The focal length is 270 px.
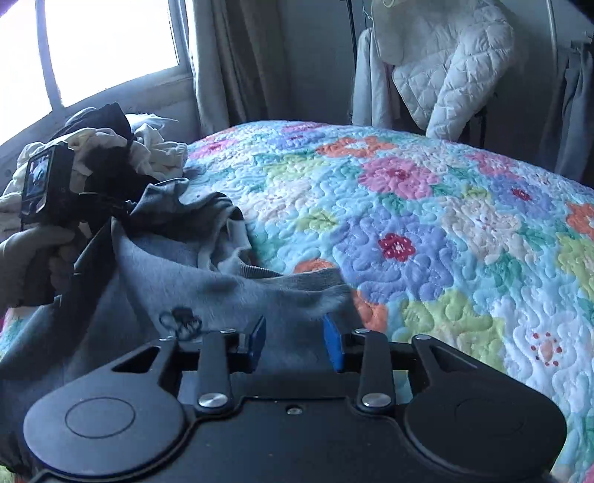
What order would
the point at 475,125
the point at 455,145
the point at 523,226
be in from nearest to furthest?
the point at 523,226, the point at 455,145, the point at 475,125

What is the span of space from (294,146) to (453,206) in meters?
0.42

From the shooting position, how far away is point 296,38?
113.0 centimetres

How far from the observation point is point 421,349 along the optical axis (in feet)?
0.26

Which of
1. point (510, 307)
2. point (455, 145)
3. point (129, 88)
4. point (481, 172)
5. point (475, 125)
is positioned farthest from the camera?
point (129, 88)

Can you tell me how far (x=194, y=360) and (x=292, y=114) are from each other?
1551mm

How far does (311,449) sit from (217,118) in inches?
49.85

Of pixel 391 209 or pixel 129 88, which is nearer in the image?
pixel 391 209

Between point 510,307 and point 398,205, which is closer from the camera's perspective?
point 510,307

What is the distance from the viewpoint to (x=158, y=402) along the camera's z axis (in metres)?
0.05

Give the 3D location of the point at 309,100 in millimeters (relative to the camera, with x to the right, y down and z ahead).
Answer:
(86, -844, 1303)

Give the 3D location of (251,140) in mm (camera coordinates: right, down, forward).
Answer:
(-124, -345, 750)

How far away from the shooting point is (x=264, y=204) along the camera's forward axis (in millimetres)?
446

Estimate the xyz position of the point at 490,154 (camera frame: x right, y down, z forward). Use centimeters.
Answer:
(49.0, -25.8, 52.2)

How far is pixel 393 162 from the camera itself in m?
0.50

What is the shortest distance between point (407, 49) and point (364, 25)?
0.24m

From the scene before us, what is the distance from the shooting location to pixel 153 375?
0.205 ft

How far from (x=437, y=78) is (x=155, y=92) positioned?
118.5 cm

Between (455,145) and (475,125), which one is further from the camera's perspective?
(475,125)

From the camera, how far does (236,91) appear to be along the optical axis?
105.6 centimetres

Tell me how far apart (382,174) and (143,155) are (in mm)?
492

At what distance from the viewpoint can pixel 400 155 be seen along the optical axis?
53.4 centimetres

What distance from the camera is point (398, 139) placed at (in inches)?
24.47
